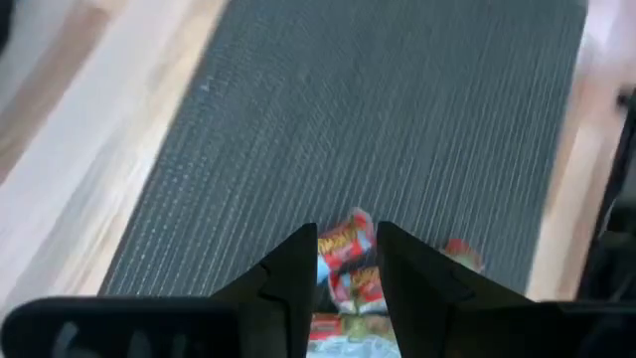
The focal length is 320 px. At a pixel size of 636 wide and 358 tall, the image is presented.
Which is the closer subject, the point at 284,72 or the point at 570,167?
the point at 284,72

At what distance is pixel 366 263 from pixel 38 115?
0.279 meters

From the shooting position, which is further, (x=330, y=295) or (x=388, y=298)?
(x=330, y=295)

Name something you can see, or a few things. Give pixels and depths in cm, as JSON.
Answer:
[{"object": "bar", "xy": [342, 253], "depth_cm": 25.8}]

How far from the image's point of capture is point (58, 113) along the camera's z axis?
242mm

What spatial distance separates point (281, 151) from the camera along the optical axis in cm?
27.8

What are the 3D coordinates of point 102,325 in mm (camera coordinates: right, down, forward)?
(-24, 16, 35)

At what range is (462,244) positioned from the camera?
12.06 inches

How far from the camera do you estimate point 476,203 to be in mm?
315

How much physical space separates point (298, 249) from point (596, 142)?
0.424 m

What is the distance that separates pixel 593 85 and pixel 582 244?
7.18 inches

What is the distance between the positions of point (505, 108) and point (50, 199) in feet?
1.363

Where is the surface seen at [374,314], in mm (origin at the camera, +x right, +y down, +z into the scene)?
(43, 107, 259)

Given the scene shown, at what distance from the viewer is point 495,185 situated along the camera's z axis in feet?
1.057

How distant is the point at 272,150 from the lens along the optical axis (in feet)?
0.905

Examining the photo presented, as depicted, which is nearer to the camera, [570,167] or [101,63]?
[101,63]

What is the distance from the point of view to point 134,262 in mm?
244

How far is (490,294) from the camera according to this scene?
0.060 metres
